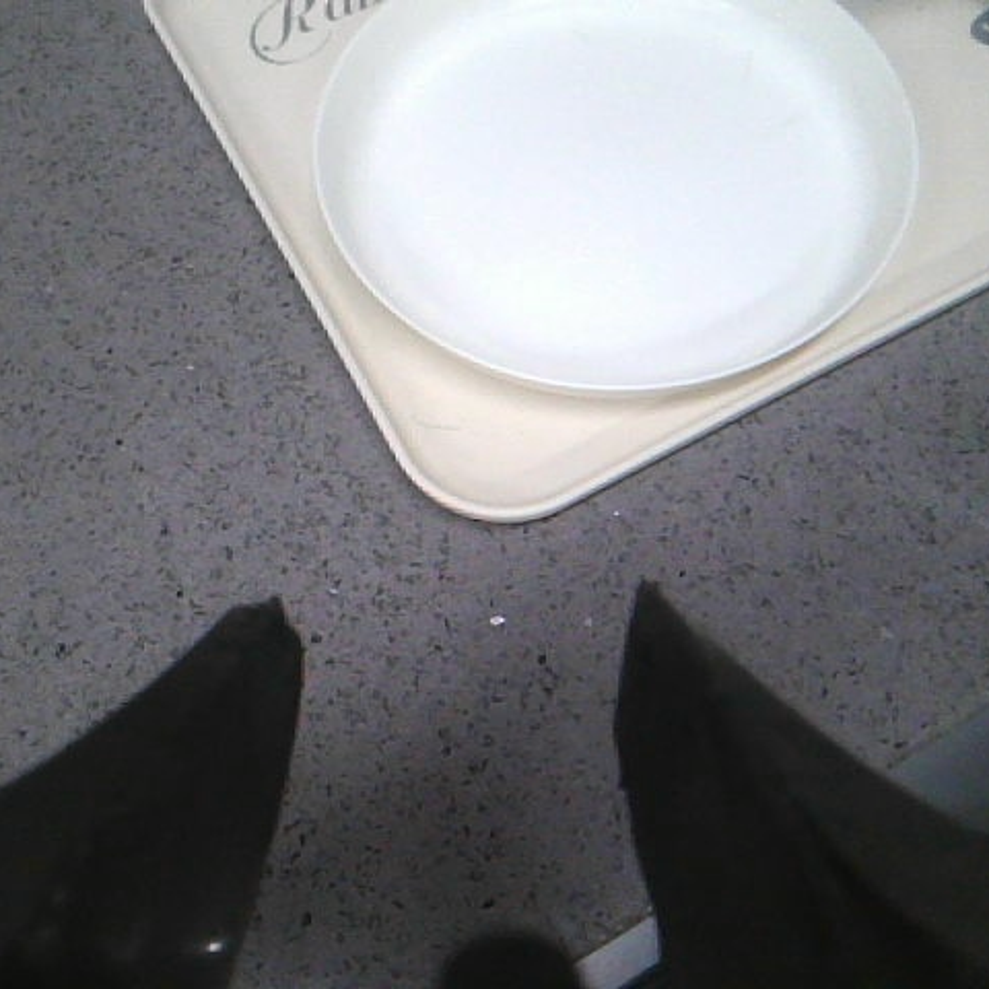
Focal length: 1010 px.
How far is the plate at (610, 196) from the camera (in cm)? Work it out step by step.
Real size ≈ 18.0 cm
Edge pixels: (318, 196), (913, 196)
Apparent size = 913 - 318 = 595 px
Distance from the camera = focal length · real size / apparent size = 1010 · 18.0 / 595 = 30.6 cm
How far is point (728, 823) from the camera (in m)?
0.089
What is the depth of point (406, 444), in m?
0.289
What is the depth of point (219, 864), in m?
0.097
